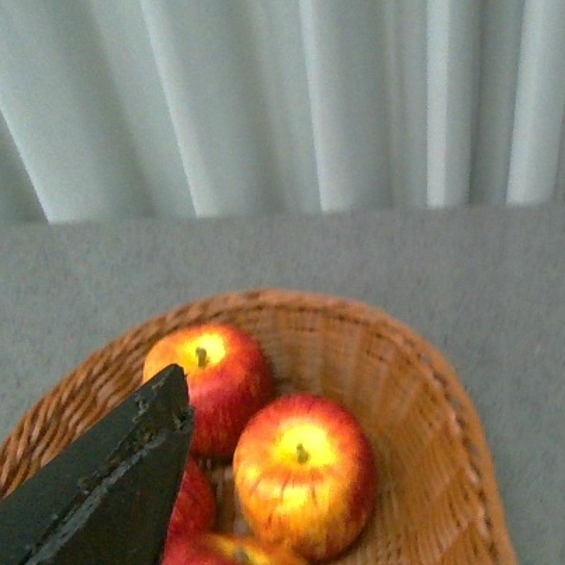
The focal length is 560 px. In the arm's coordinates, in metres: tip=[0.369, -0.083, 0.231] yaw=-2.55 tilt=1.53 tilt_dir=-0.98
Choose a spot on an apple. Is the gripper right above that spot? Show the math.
Apple: pixel (304, 458)
Where the gripper would land: below the image
Error right in the image ~ -0.041 m
Error up in the image ~ 0.090 m
Image right, in the arm's axes = (cos(yaw), sin(yaw)) = (cos(-2.55), sin(-2.55)) = (-0.830, -0.558)
Image up, in the arm's axes = (-sin(yaw), cos(yaw)) = (0.558, -0.830)
Move = error right * image right + error up * image up = -0.041 * (-0.830, -0.558) + 0.090 * (0.558, -0.830) = (0.084, -0.052) m
New position = tip + move = (0.369, -0.083) + (0.084, -0.052) = (0.453, -0.135) m
Length of the move = sqrt(0.084**2 + (-0.052)**2) = 0.099 m
Lined up (within 0.02 m)? 0.099 >= 0.02, so no
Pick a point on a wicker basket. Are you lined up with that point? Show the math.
Wicker basket: pixel (436, 526)
Where the gripper would land: below the image
Error right in the image ~ 0.018 m
Error up in the image ~ 0.077 m
Image right, in the arm's axes = (cos(yaw), sin(yaw)) = (cos(-2.55), sin(-2.55)) = (-0.830, -0.558)
Image up, in the arm's axes = (-sin(yaw), cos(yaw)) = (0.558, -0.830)
Move = error right * image right + error up * image up = 0.018 * (-0.830, -0.558) + 0.077 * (0.558, -0.830) = (0.028, -0.074) m
New position = tip + move = (0.369, -0.083) + (0.028, -0.074) = (0.397, -0.157) m
Length of the move = sqrt(0.028**2 + (-0.074)**2) = 0.079 m
Lined up (within 0.02 m)? 0.079 >= 0.02, so no
